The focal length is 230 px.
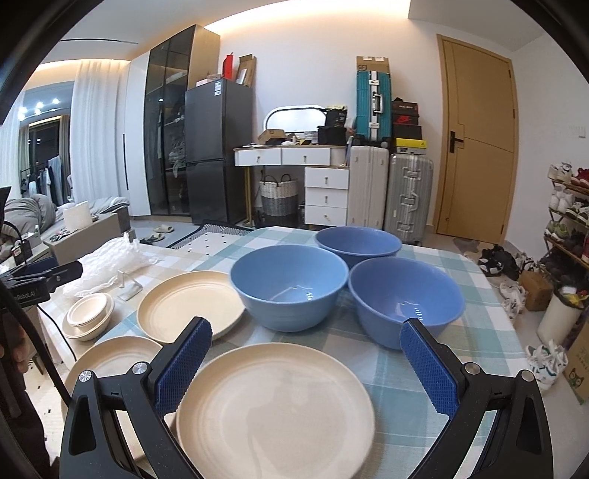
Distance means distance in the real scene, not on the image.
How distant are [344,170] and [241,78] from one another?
1823mm

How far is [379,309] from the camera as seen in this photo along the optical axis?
0.36 meters

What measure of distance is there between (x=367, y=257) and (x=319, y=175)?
1.77 meters

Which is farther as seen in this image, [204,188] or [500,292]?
[204,188]

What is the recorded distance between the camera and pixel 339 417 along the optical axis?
19.5 cm

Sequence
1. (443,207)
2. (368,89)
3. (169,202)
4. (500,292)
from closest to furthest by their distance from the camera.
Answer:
(500,292), (368,89), (443,207), (169,202)

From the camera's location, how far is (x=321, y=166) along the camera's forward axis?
6.746 ft

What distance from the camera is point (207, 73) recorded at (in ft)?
7.12

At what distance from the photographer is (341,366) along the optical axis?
9.43 inches

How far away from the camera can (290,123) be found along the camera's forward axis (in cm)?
235.4

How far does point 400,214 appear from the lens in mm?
1880

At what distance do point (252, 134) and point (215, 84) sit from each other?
82.0cm

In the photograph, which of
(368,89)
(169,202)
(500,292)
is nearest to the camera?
(500,292)

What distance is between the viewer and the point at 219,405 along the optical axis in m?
0.22

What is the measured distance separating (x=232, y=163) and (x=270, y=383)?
94.89 inches

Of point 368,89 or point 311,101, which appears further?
point 311,101

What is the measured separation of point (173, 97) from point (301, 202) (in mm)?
2238

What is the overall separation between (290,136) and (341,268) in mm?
2100

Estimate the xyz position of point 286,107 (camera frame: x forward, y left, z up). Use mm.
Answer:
(2346, 111, 1547)

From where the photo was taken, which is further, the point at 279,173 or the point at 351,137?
the point at 279,173

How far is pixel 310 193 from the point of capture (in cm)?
213.3

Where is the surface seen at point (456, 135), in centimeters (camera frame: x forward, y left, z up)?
(191.4, -181.7, 124.7)

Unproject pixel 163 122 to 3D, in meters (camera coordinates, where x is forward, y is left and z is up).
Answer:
(2.410, 1.778, 1.604)
